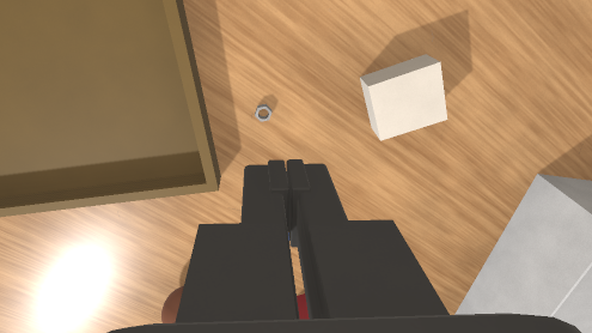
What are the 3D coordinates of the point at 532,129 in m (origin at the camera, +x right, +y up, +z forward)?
(0.161, 0.025, 0.262)

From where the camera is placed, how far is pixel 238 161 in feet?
0.82

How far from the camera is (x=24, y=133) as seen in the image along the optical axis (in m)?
0.22

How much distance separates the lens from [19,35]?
19.4 centimetres

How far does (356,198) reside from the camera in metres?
0.28

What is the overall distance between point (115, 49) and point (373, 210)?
20.9 centimetres

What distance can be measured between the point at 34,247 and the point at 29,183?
0.06 meters

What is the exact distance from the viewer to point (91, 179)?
0.24 m

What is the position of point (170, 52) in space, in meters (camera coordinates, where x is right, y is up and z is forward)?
(-0.074, 0.067, 0.208)

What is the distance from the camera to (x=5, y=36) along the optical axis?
19.4cm

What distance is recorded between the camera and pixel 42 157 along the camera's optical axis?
0.23m

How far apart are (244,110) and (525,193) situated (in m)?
0.22

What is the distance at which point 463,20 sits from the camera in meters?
0.22

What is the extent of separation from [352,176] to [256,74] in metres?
0.10
